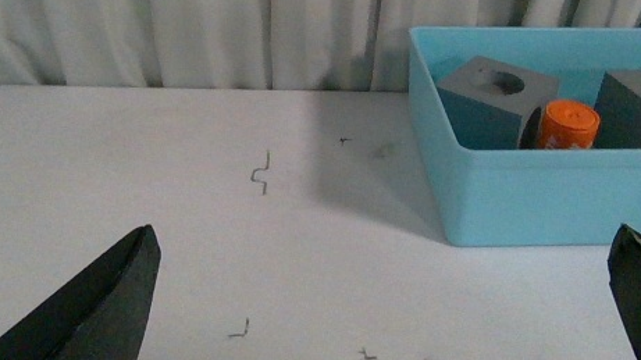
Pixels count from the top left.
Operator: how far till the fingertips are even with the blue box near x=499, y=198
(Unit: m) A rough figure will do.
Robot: 0.26 m
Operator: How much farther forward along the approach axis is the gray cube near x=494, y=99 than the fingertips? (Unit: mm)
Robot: 362 mm
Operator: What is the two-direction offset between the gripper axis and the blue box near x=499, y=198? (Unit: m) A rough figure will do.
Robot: Right: 0.13 m; down: 0.20 m
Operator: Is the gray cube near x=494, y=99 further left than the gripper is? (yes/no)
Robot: No
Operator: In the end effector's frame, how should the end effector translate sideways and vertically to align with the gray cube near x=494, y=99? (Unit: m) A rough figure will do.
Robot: Right: 0.15 m; down: 0.17 m
